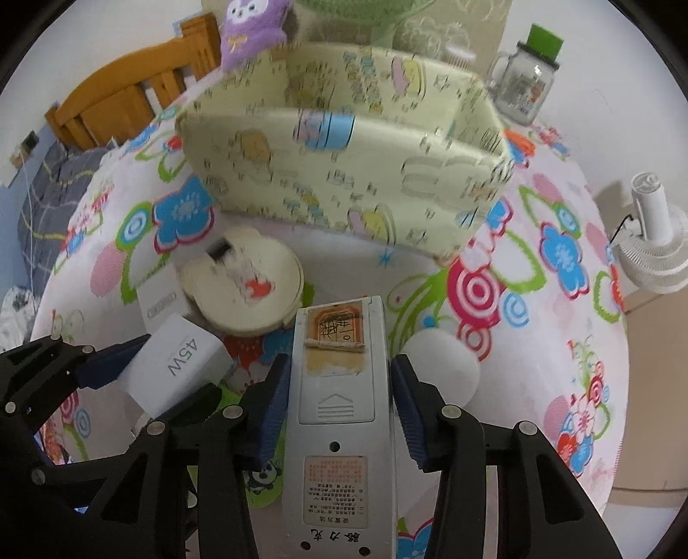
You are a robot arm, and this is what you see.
Q: camera to the grey remote at (338, 409) distance pls
Reply in plain English.
A: I'd say 98 mm.
Q: What distance is the point at (333, 490) from the camera at? Reply in plain English.
A: It's roughly 78 mm from the lens.
Q: The point at (237, 434) is how far from the camera? Reply in plain English.
A: The camera is 69 mm from the point at (237, 434).
Q: For this image, determine the depth of the point at (496, 207). Reply in plain English.
A: I'd say 214 mm.
Q: Find the distance between the point at (330, 256) and the camera. Reply in plain English.
A: 190 mm from the camera.
